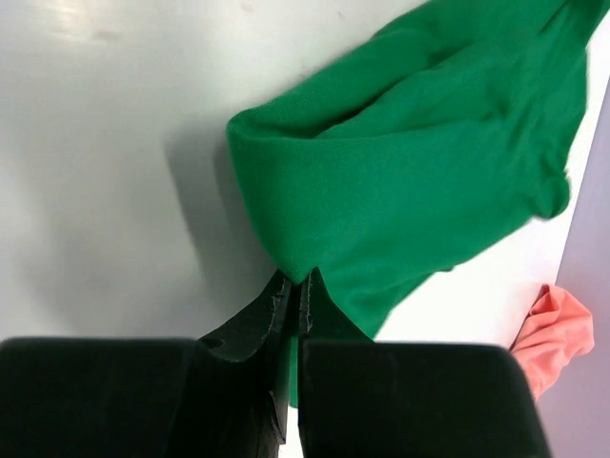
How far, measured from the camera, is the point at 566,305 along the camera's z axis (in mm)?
514

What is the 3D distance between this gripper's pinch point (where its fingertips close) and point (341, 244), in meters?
0.04

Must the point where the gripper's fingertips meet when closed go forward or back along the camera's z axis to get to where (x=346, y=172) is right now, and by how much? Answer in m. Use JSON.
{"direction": "forward", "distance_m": 0.021}

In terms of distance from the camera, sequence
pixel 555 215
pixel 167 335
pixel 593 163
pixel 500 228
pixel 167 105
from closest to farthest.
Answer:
pixel 167 105 < pixel 167 335 < pixel 500 228 < pixel 555 215 < pixel 593 163

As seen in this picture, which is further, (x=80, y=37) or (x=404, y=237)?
(x=404, y=237)

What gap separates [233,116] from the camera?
0.475 feet

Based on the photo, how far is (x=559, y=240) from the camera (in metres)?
0.51

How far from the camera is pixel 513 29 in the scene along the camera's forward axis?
0.26m

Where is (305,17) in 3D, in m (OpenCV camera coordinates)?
(-0.003, -0.086, 0.153)

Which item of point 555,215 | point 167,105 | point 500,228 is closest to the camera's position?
point 167,105

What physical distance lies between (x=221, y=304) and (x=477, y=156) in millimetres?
201

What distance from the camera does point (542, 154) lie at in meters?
0.36

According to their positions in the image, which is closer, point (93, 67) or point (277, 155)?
point (93, 67)

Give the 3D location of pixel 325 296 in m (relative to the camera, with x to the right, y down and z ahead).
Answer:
(0.004, 0.020, 0.107)

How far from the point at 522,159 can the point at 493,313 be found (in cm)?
18.0

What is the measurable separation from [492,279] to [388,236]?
0.738 ft

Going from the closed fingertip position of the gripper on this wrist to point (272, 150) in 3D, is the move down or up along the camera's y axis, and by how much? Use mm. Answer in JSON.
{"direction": "up", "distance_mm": 47}

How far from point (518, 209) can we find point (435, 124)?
0.18 m

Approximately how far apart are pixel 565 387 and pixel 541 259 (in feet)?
0.94

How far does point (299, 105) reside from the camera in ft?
0.52

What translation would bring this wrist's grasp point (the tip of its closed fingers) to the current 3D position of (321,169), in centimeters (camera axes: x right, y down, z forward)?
(0.9, -4.3, 0.9)

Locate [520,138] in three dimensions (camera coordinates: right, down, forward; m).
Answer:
(0.170, -0.072, 0.304)

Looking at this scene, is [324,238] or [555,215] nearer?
[324,238]

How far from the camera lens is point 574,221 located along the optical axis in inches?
20.30

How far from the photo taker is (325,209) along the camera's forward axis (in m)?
0.17

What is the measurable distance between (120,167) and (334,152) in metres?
0.08

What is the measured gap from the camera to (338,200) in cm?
17.0
